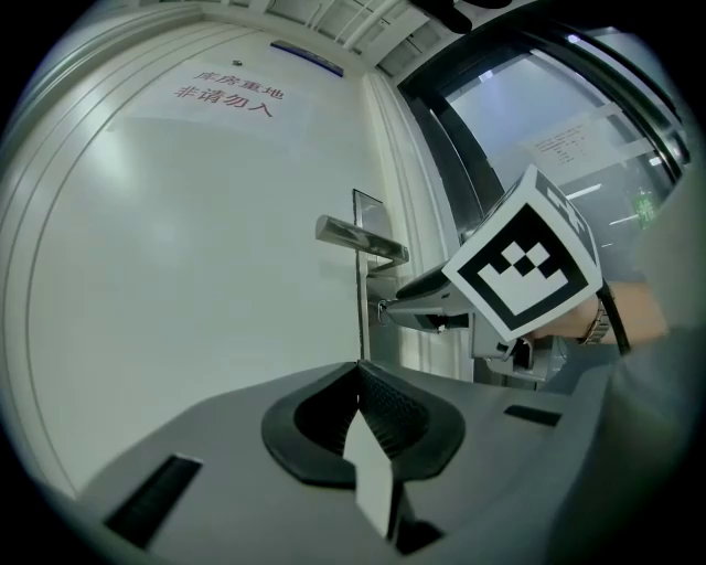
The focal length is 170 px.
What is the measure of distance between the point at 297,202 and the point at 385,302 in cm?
18.2

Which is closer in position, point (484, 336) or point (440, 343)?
point (484, 336)

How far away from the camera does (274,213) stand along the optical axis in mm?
175

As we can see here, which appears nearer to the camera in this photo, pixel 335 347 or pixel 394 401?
pixel 394 401

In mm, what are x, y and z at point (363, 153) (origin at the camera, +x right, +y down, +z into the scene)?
(19, -269, 300)

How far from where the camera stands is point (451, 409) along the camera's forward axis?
0.052 m

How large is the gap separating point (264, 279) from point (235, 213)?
79mm

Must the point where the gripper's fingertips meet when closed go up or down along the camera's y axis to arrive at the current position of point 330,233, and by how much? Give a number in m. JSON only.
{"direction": "up", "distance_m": 0.094}

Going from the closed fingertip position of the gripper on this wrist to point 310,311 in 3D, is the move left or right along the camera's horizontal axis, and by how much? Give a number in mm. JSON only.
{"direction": "left", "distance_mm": 57}

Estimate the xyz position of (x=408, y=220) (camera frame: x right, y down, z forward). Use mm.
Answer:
(99, -113, 288)

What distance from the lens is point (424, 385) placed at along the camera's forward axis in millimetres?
72

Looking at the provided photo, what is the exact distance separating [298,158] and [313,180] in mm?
44

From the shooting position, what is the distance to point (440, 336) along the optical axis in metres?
0.263

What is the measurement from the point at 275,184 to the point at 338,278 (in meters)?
0.145

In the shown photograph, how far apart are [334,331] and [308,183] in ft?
0.664

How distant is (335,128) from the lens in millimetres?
268

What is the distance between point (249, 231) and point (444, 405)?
20.8 centimetres

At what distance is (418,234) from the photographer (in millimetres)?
291

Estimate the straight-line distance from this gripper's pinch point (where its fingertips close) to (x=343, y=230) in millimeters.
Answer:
105

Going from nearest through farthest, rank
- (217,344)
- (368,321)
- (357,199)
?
(217,344)
(368,321)
(357,199)

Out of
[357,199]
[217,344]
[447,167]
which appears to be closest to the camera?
[217,344]

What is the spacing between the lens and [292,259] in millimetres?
180

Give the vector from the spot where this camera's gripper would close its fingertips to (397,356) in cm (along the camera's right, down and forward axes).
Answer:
(5.7, 6.1, 12.6)

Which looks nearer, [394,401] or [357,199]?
[394,401]

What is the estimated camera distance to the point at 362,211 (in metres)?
0.257

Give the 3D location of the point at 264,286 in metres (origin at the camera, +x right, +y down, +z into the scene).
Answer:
(-0.091, 0.005, 0.156)

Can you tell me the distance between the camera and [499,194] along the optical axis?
0.444m
